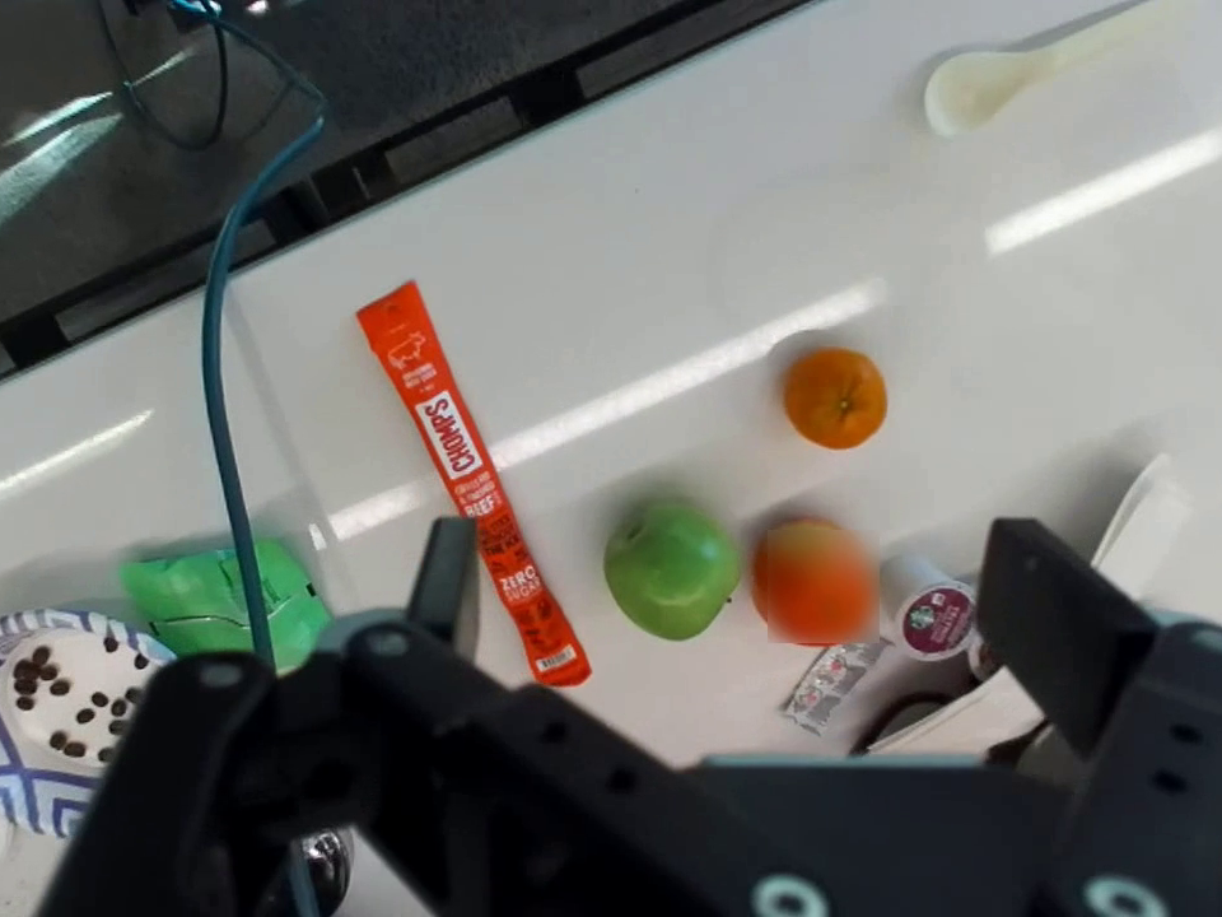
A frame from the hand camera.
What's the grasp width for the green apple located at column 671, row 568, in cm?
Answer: about 7.1 cm
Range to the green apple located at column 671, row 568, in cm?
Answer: about 48.0 cm
